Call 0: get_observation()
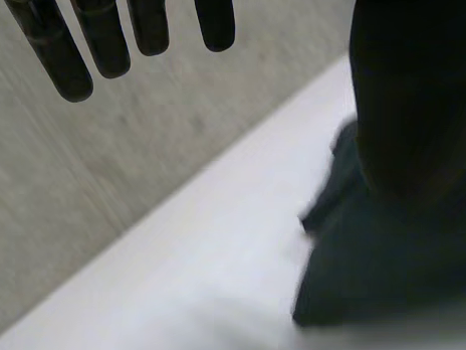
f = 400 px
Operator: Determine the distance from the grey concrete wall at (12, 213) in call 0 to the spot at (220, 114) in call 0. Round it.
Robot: Best guess: 15 inches.
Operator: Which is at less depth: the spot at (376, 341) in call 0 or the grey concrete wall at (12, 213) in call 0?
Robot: It's the spot at (376, 341) in call 0.
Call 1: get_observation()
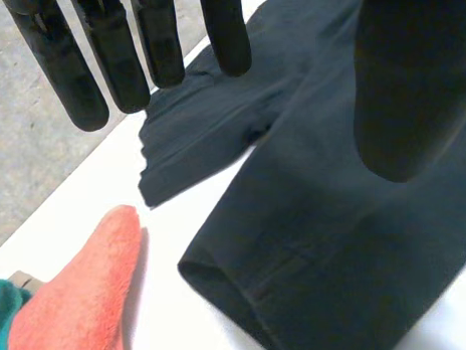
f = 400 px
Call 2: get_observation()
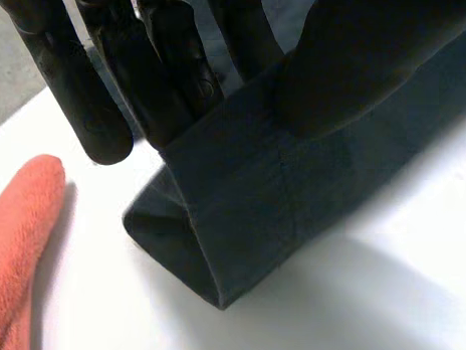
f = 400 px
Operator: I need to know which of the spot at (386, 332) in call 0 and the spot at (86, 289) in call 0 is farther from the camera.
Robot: The spot at (86, 289) in call 0, I'd say.
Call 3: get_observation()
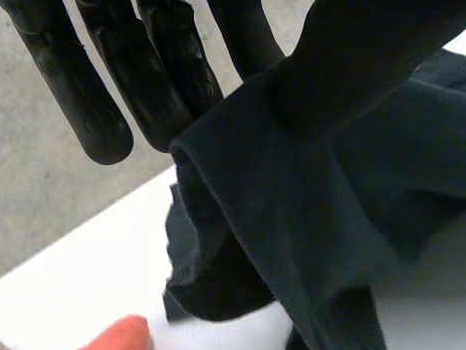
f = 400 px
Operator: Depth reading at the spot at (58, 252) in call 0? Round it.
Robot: The camera is 22 inches from the spot at (58, 252) in call 0.
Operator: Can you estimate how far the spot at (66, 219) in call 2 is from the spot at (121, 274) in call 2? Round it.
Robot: I get 4 inches.
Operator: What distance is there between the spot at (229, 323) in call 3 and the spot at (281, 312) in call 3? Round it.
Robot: The distance is about 2 inches.
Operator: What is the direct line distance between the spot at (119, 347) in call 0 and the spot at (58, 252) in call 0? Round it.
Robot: It comes to 10 inches.
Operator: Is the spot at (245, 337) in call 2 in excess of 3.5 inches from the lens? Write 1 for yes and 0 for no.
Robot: 1
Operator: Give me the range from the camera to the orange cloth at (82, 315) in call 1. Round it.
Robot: About 10 inches from the camera.
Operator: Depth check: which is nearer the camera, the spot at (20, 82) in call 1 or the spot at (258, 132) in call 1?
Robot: Going with the spot at (258, 132) in call 1.
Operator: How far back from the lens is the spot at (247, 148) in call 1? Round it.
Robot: 14 inches from the camera.
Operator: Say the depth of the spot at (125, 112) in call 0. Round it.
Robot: 24 inches, roughly.
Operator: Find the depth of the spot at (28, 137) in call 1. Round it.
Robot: I'd say 24 inches.
